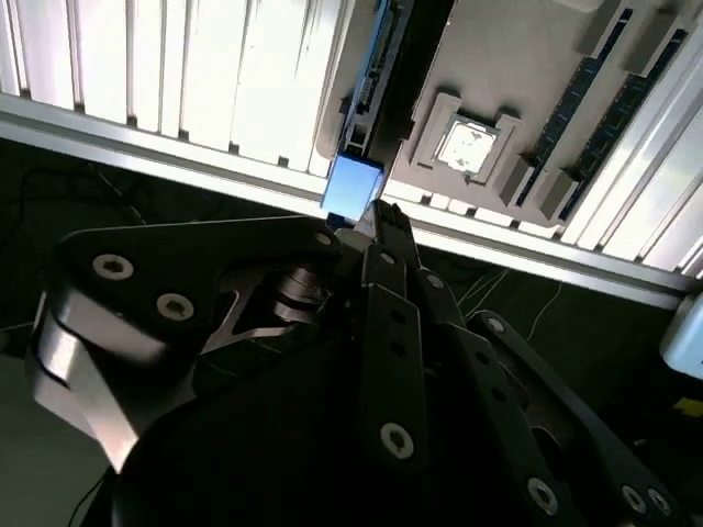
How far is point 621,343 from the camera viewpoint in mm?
1559

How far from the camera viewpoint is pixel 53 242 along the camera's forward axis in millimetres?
1361

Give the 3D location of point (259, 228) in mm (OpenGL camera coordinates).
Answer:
(-22, 8, -105)

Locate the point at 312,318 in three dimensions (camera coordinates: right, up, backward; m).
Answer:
(-0.010, -0.015, -0.116)

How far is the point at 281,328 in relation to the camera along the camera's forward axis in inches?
4.42

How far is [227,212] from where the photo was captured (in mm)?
1299

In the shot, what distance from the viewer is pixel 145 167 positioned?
35.1cm

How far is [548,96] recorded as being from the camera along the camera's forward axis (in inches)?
11.95

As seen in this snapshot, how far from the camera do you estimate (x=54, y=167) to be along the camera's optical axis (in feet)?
4.067

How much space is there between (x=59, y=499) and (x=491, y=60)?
1.632 meters

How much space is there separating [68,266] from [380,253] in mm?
77

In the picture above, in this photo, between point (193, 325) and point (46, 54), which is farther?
point (46, 54)

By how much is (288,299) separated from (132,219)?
1.372 metres

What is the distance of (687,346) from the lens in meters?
0.385

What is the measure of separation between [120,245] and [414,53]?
12.7 cm

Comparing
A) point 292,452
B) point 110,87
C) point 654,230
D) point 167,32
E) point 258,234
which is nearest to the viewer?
point 292,452

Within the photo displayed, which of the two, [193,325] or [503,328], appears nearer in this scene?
[193,325]

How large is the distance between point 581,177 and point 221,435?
1.075ft

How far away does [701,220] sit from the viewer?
358 mm

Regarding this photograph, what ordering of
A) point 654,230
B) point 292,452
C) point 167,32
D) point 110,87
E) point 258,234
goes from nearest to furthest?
1. point 292,452
2. point 258,234
3. point 167,32
4. point 110,87
5. point 654,230

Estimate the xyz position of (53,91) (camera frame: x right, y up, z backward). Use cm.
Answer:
(-22.3, 12.7, -32.2)

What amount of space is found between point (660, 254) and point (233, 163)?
374 mm

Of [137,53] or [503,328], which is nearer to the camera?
[503,328]
